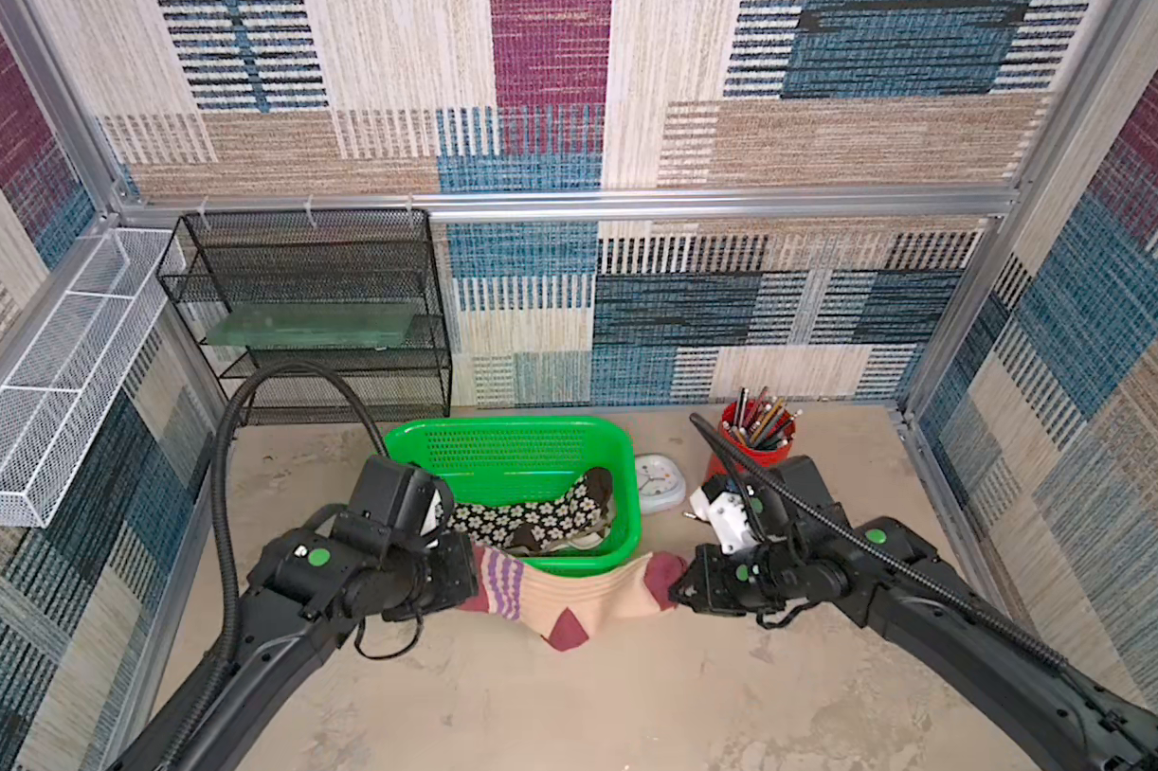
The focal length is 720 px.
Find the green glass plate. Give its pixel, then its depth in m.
(378, 324), 1.086 m
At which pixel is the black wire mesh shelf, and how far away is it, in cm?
(309, 311), 108.5 cm
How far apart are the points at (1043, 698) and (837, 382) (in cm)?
85.9
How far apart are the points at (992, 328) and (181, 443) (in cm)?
124.7
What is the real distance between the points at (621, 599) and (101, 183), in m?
0.830
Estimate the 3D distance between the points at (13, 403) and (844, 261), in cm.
106.3
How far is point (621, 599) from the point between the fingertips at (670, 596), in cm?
5.6
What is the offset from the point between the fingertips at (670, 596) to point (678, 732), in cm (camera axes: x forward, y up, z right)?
7.8, -17.9, 2.4
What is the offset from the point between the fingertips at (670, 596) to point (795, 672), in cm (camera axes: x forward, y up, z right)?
13.1, -12.0, 18.5
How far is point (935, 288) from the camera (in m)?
1.094
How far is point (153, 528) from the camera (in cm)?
104.8
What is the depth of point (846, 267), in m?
1.070
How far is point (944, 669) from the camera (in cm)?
51.9
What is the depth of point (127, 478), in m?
0.987
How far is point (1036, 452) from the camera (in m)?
0.971
